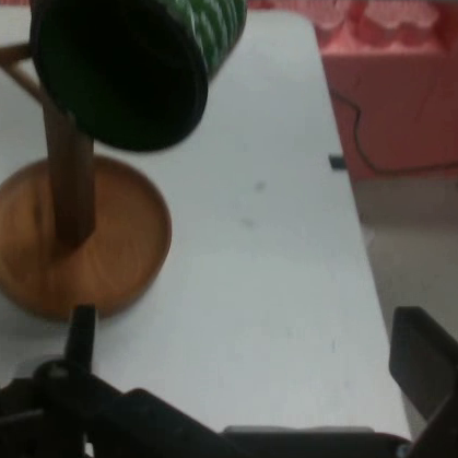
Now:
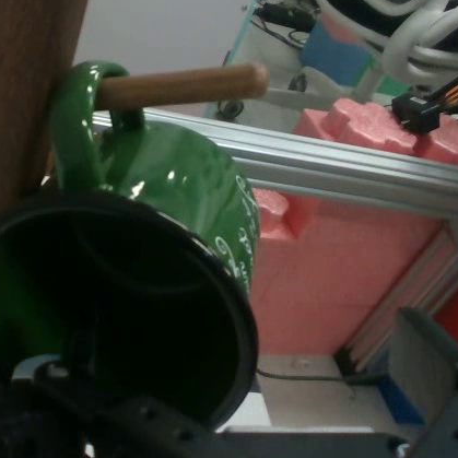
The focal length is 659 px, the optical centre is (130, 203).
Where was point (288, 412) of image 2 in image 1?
[448, 227]
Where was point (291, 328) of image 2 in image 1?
[453, 147]
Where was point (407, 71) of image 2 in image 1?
out of view
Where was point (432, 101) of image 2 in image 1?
out of view
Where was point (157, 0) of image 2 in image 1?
out of view
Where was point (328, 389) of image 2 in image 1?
out of view
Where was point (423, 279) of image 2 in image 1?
out of view
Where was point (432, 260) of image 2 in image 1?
out of view
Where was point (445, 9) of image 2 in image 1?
out of view
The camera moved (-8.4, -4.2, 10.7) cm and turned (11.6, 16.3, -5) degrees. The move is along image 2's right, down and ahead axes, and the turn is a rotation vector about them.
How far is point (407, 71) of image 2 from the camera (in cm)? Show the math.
Match in image 1: out of view, so can't triangulate
Estimated depth ≈ 166.4 cm
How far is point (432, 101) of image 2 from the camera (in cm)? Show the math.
Match in image 1: out of view, so can't triangulate
Estimated depth ≈ 109.7 cm
